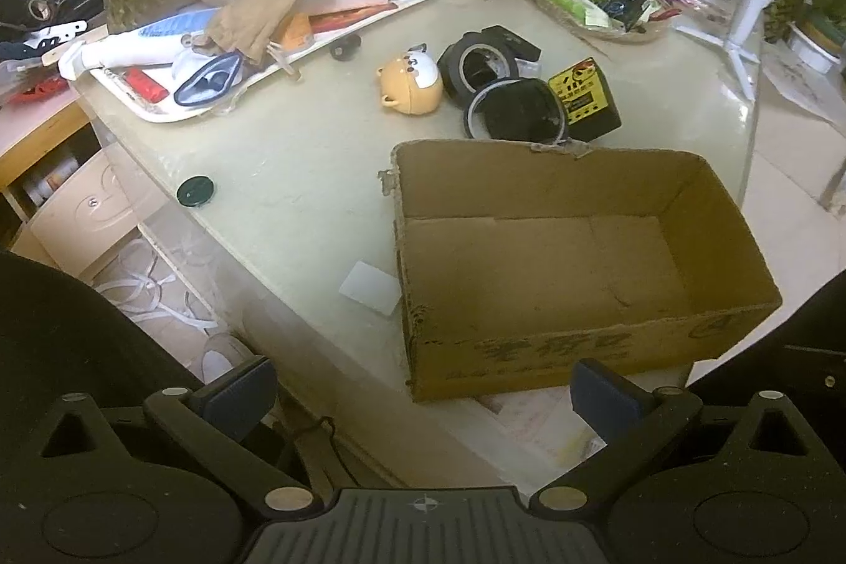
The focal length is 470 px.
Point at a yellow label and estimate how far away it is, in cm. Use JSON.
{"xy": [585, 97], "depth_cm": 38.4}
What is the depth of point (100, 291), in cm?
73.5
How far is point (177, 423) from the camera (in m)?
0.078
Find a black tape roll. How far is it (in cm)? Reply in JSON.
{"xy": [479, 66], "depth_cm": 40.5}
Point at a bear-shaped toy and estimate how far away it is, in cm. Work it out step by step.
Location: (410, 81)
Endpoints: (379, 94), (440, 73)
Span in pixels = √((440 − 379)² + (94 − 73)²) = 65 px
True span ≈ 5.6 cm
Distance from the camera = focal length × true span ÷ span in pixels = 470 × 5.6 ÷ 65 = 40.5 cm
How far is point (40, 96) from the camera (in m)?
0.498
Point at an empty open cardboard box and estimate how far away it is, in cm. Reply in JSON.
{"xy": [554, 277], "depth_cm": 31.3}
